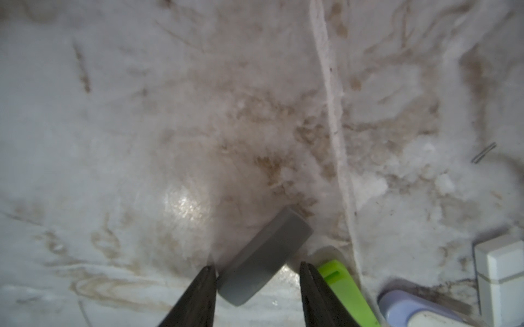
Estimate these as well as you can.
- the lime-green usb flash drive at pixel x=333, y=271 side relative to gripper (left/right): right
